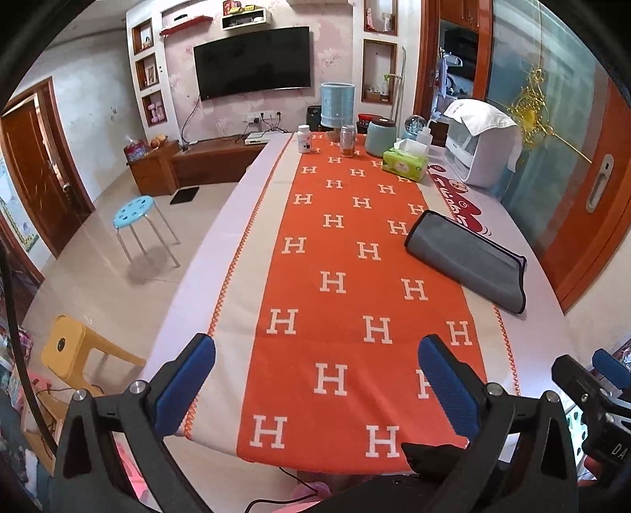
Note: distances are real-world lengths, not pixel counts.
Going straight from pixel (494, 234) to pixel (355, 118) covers 182.3 centimeters.
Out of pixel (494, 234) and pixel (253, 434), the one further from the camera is pixel (494, 234).
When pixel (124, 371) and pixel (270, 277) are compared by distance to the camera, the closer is pixel (270, 277).
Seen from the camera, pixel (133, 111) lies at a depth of 220.6 centimeters.
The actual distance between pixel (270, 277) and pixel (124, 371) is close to 125.4 centimeters.
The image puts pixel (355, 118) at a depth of 185.0 centimeters.
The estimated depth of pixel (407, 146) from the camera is 65.7 centimeters.
